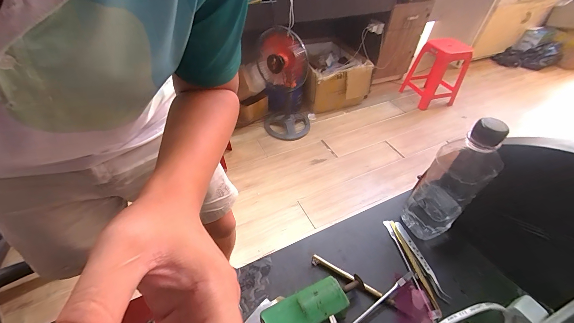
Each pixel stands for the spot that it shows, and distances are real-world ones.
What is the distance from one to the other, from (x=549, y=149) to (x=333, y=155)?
4.511 feet

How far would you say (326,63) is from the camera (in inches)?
78.26

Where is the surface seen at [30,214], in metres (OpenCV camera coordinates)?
(-0.416, 0.087, 0.413)

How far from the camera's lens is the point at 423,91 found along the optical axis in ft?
6.648

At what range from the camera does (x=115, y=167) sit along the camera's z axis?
0.433 m

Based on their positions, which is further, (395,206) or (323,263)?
(395,206)

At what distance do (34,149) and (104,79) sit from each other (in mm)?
114

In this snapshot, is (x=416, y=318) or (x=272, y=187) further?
(x=272, y=187)

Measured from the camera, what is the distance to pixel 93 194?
450 millimetres

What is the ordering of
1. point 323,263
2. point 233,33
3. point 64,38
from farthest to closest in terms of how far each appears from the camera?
point 323,263 → point 233,33 → point 64,38

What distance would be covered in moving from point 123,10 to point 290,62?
1.353m

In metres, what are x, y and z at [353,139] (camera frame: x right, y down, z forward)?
(0.451, -0.151, 1.737)

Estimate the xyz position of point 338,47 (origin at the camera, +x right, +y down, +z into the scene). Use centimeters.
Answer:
(43.4, -95.3, 214.0)

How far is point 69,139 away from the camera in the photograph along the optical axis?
0.890 feet

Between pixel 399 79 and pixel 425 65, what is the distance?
0.248 metres

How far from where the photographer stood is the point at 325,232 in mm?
391

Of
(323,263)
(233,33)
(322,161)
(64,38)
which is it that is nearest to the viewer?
(64,38)

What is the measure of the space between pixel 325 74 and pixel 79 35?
176.7 cm

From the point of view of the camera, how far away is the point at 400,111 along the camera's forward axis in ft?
6.577

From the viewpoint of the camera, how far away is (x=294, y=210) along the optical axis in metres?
1.357

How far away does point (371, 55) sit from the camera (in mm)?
1942

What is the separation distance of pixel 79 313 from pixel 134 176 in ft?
1.387

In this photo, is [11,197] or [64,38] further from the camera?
[11,197]
